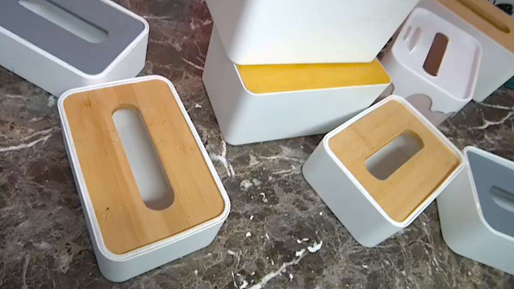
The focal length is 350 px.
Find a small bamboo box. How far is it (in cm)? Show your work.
Location: (156, 202)
Endpoints: (78, 190), (207, 154)
Size in the image = sqrt((207 - 78)^2 + (190 - 154)^2) = 134 px
Real size: about 12.4 cm
Depth = focal length * real size / size in the image = 350 * 12.4 / 134 = 32.4 cm
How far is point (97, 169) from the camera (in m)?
0.316
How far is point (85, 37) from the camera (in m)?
0.411
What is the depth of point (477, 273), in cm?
42.5
